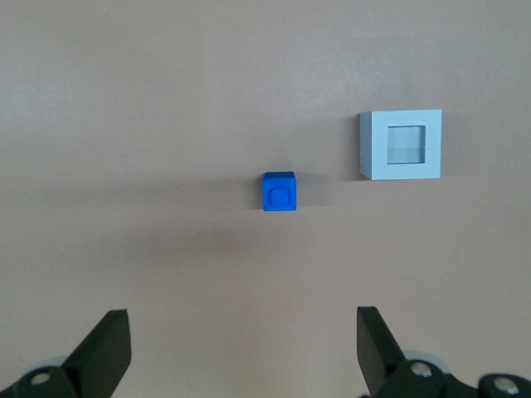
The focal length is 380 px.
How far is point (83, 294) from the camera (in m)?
0.625
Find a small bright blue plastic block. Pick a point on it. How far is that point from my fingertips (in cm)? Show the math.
Where the fingertips would meet: at (246, 305), depth ≈ 15.5 cm
Small bright blue plastic block: at (278, 185), depth ≈ 52.3 cm
Ahead = object depth - fingertip depth = 52.3 - 15.5 = 36.8 cm
Right of the fingertips ≈ 2.1 cm
Down from the fingertips ≈ -3.7 cm
Distance = √(ahead² + right² + down²) = √(36.8² + 2.1² + (-3.7)²) = 37.0 cm
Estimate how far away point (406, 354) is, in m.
0.623
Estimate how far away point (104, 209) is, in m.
0.605
